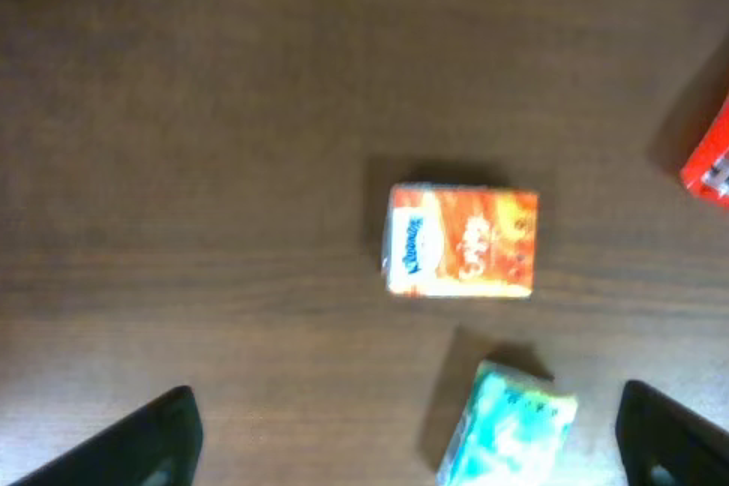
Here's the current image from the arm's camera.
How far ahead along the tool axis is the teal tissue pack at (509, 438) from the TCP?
11.1 cm
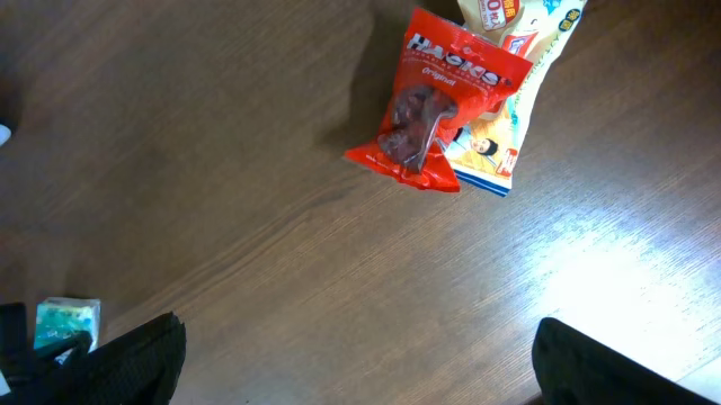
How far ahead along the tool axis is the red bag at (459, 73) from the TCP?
25.7 cm
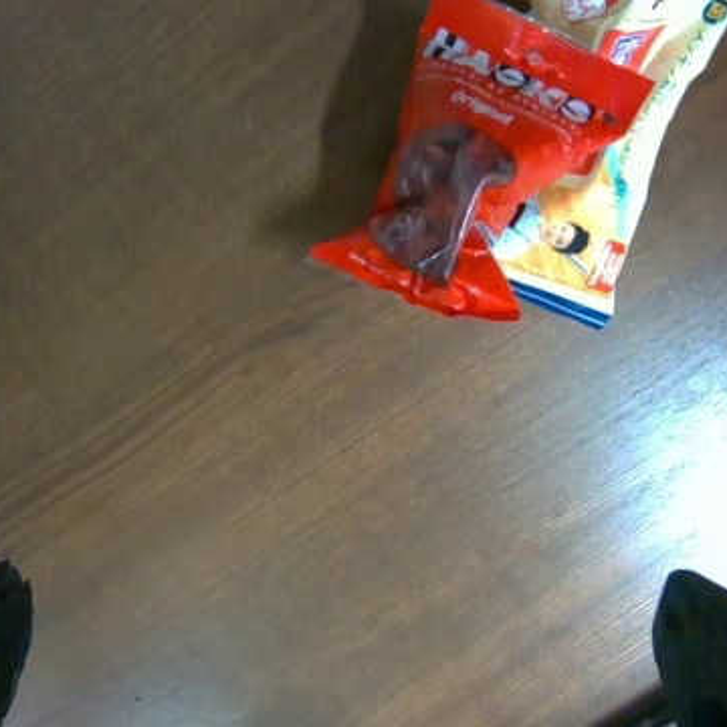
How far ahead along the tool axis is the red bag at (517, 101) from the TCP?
25.8 cm
